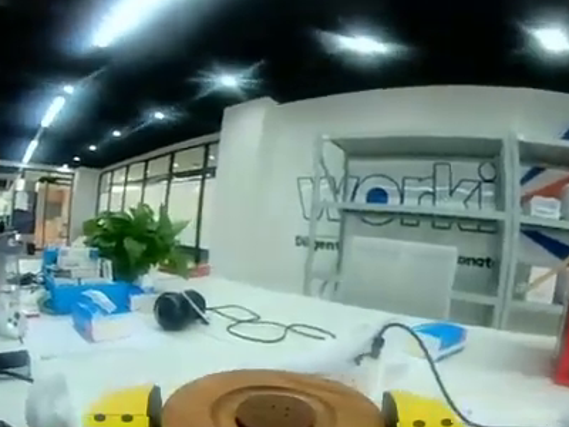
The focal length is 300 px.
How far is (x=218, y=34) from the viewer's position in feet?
7.750

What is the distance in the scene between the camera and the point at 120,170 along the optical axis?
19.058 feet

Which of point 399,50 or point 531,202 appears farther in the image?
point 399,50

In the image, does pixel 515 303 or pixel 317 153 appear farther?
pixel 317 153

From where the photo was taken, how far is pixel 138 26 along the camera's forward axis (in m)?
2.066

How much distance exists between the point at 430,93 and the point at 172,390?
3054mm

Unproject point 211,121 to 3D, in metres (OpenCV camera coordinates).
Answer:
(-1.080, -1.390, 4.280)

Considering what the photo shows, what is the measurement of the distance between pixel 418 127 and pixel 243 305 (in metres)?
2.412

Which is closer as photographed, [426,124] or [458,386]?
[458,386]

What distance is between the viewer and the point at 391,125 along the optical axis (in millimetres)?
2718

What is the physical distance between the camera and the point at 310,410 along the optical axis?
75 millimetres

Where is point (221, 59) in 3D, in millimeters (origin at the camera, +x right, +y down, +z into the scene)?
(-633, -1598, 2757)

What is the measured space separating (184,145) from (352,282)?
4.649 meters

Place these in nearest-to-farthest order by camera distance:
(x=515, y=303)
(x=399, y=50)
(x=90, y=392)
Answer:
1. (x=90, y=392)
2. (x=515, y=303)
3. (x=399, y=50)

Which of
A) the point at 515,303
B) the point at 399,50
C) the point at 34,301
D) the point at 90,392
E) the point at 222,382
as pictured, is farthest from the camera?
the point at 399,50

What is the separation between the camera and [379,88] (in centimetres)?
284.8

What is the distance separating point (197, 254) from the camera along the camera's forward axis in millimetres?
4453

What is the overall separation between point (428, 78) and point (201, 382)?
126.36 inches

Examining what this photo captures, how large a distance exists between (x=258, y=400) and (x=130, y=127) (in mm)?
5188

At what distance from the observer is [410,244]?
3.495ft

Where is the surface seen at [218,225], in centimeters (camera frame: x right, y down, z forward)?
(-78.0, 13.6, 350.7)

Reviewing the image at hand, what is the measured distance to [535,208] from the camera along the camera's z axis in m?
1.403

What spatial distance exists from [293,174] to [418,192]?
135.0 cm
